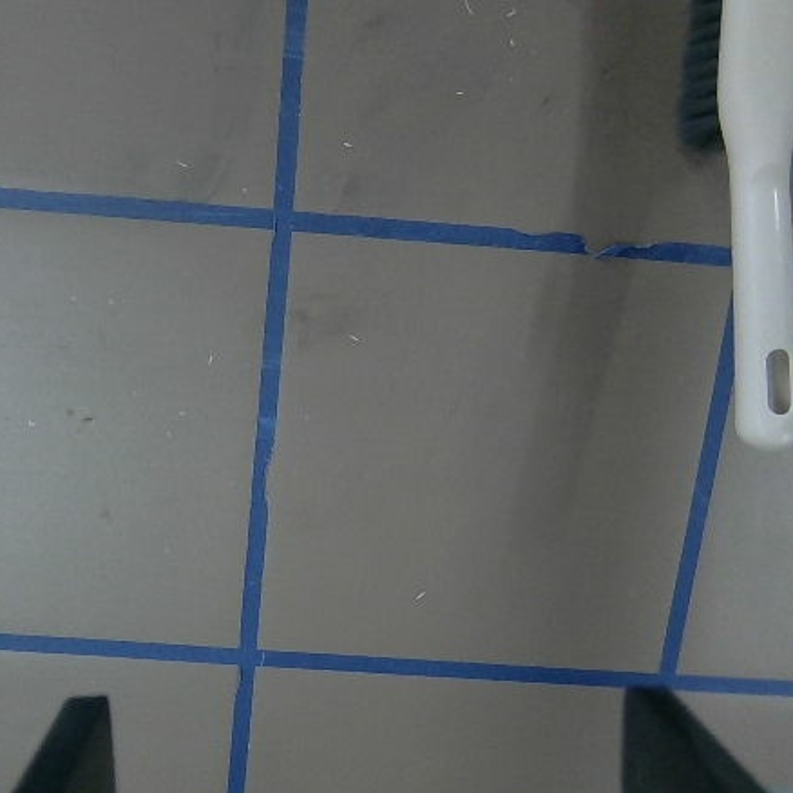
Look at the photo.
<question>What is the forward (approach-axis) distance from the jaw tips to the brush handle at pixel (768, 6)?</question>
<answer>0.217 meters</answer>
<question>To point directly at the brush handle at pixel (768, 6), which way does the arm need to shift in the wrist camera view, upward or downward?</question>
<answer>up</answer>
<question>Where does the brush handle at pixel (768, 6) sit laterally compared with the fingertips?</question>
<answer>0.184 meters to the right</answer>
